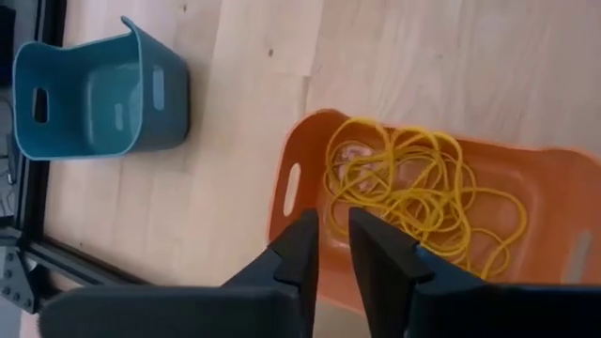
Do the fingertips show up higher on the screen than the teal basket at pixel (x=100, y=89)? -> nope
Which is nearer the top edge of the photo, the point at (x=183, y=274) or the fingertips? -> the fingertips
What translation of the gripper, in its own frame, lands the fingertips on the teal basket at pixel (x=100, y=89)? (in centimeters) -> 21.8 cm left, then 3.0 cm up, then 22.1 cm forward
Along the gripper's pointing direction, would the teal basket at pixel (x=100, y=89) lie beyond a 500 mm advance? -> nope
